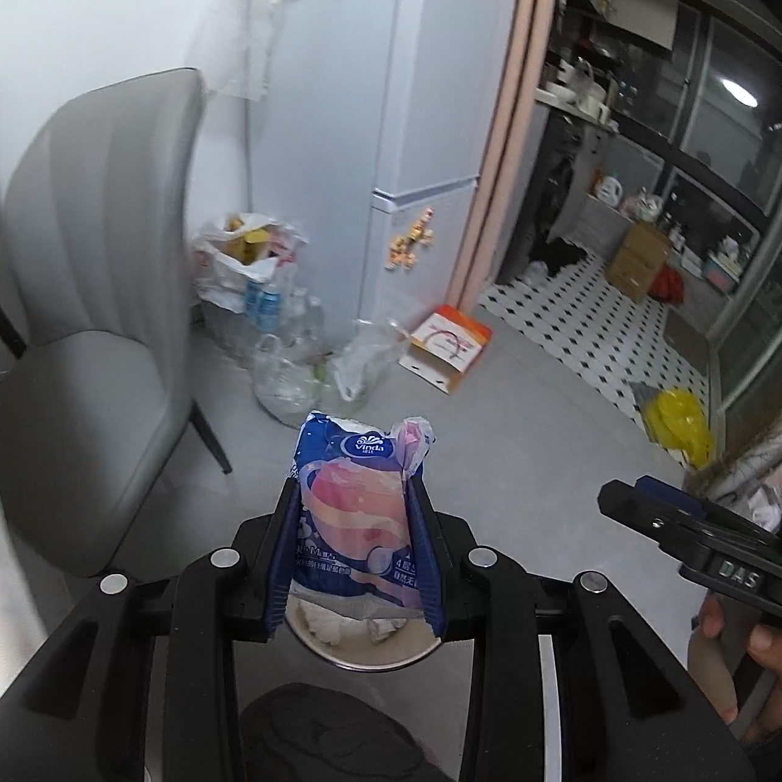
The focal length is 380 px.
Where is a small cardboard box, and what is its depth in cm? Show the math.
Location: (448, 341)
Opposite edges: (417, 328), (472, 363)
Size in pixels = √((472 - 417)² + (363 - 328)²) = 65 px
Physical size ≈ 20.5 cm
Depth = focal length × physical size / size in pixels = 380 × 20.5 / 65 = 119.8 cm
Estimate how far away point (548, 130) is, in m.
1.026
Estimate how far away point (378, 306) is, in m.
0.971
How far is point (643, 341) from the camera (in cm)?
152.8
